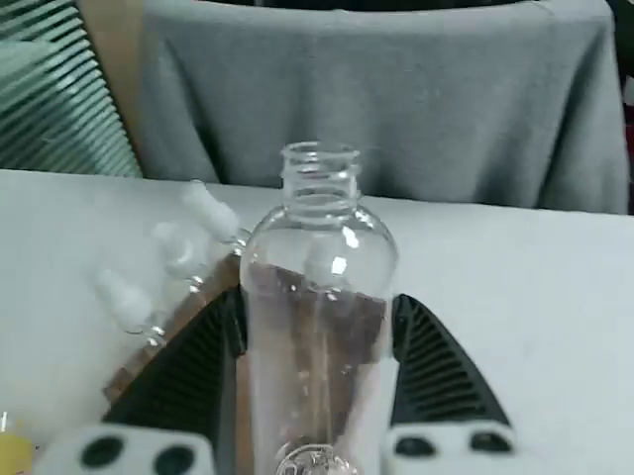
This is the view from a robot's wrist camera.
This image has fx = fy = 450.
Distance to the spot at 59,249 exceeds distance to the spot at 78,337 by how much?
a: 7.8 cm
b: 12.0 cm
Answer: a
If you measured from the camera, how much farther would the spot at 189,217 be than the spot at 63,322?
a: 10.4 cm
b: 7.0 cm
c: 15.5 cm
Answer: a
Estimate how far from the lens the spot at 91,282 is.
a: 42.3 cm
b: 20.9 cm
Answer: a
